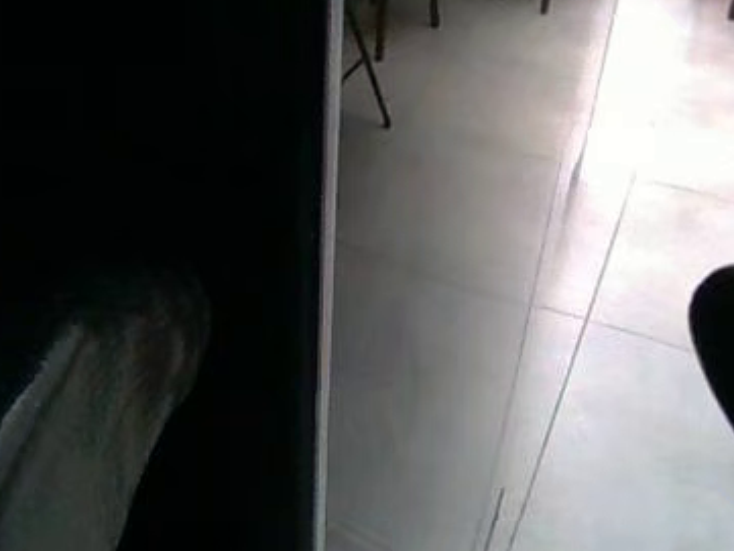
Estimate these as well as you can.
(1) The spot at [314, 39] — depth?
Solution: 0.099 meters
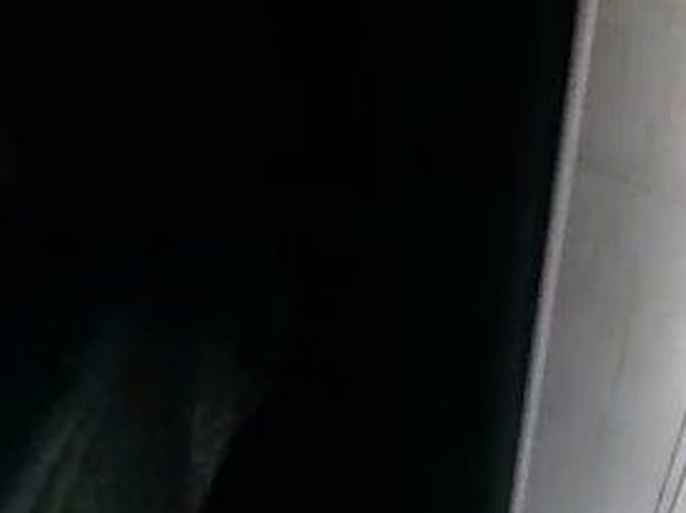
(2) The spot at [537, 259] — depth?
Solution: 0.093 meters
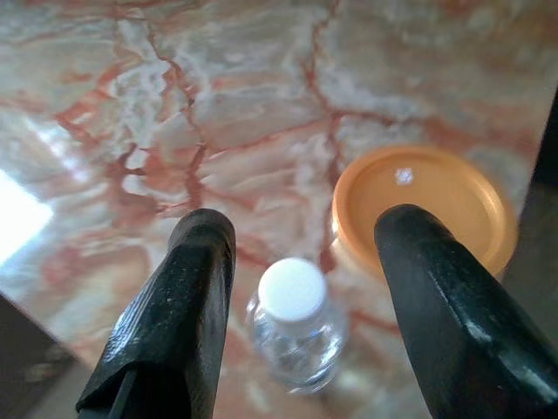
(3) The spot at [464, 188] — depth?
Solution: 0.277 meters
